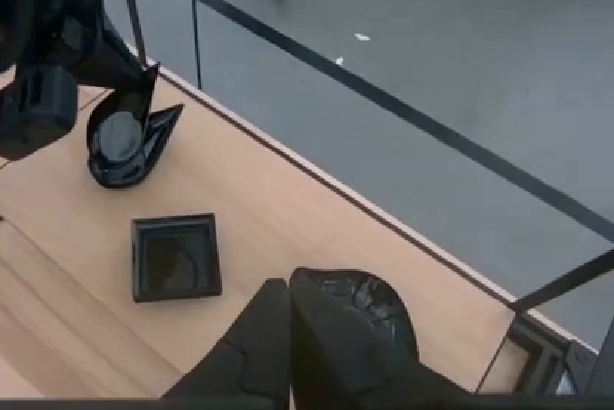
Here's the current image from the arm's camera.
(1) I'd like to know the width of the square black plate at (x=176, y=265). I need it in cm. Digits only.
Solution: 6.2
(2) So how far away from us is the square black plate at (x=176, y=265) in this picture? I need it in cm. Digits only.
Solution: 35.4
